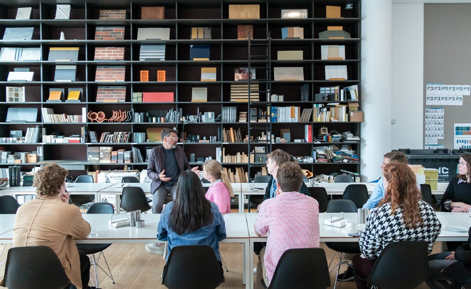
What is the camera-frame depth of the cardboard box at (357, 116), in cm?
695.7
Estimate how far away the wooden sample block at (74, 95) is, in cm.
720.7
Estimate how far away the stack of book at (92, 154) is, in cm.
712.5
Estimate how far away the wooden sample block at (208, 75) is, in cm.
713.3
